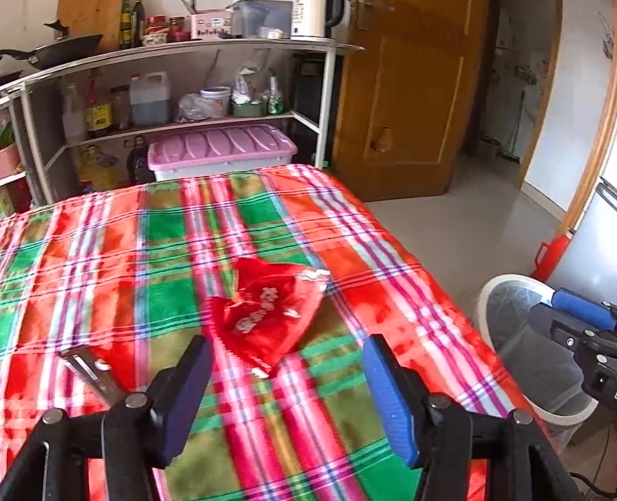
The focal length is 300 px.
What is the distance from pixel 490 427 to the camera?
64mm

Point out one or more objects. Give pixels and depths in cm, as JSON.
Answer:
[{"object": "metal shelf rack", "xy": [172, 59], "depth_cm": 98.2}, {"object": "small dark flat strip", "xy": [88, 369], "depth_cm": 15.1}, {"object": "crumpled red snack wrapper", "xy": [271, 312], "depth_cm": 22.7}, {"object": "red-green plaid tablecloth", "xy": [93, 277], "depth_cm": 23.0}, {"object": "pink-lidded storage box", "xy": [222, 151], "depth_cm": 99.0}]

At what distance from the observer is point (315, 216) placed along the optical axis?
342 millimetres

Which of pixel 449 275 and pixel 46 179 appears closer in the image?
pixel 46 179

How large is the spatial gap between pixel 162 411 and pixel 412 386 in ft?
0.235

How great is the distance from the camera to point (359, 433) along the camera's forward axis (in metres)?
0.162

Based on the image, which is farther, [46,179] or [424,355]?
[46,179]

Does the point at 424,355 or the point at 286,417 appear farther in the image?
the point at 424,355

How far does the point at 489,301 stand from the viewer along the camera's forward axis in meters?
0.366

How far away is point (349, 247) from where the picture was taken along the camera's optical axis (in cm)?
30.7

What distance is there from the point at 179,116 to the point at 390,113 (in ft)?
2.893

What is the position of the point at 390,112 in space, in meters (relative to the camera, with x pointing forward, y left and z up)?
(1.195, -0.365, 0.598)

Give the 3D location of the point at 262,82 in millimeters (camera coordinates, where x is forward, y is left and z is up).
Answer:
(1080, 173, 676)

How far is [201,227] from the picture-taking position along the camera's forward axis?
311 millimetres

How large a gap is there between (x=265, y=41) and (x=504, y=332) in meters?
0.966

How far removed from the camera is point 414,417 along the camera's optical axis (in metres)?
0.068

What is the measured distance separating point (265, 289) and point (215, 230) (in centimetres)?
11.4

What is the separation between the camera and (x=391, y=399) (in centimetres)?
8.2
